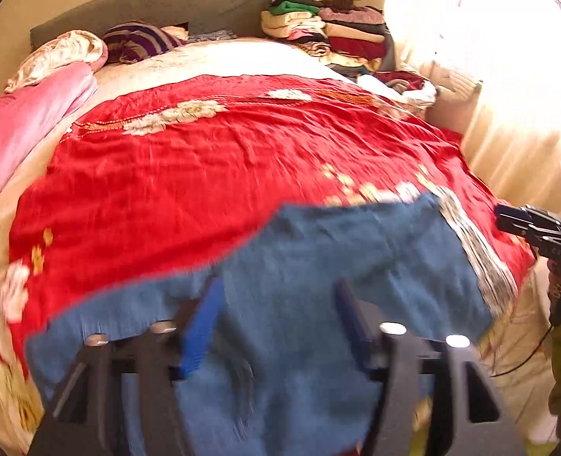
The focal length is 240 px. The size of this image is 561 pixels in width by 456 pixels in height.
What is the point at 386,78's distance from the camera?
1341 mm

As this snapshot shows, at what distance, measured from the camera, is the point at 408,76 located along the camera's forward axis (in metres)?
1.247

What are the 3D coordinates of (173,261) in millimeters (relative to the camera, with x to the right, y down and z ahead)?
(-98, 31, 202)

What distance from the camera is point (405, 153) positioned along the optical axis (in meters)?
0.372

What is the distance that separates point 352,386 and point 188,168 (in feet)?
0.966

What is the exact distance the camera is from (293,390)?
14.3 centimetres

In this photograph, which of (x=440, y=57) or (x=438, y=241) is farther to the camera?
(x=440, y=57)

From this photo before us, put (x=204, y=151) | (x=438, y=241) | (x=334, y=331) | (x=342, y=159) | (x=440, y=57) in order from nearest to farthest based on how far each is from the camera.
(x=334, y=331), (x=438, y=241), (x=204, y=151), (x=342, y=159), (x=440, y=57)

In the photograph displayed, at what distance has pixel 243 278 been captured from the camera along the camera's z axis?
0.180 m

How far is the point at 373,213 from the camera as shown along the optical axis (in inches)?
9.73

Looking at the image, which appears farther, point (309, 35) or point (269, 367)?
point (309, 35)

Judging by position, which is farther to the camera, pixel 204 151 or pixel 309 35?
pixel 309 35

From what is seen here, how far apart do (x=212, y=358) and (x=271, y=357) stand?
42 mm

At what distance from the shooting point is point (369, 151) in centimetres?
37.3

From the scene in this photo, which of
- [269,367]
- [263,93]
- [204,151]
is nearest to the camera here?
[269,367]

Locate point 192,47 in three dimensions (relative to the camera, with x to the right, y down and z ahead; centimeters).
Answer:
(-52.5, -107.6, 103.7)

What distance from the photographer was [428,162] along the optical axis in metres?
0.359

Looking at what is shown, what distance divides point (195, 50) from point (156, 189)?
46.74 inches

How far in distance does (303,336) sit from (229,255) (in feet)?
0.297

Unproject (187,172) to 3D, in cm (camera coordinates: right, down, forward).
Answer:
(-11.6, -6.9, 27.5)

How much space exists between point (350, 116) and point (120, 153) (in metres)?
0.429

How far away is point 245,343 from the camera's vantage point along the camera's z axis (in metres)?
0.156

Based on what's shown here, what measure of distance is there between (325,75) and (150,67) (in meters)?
0.752
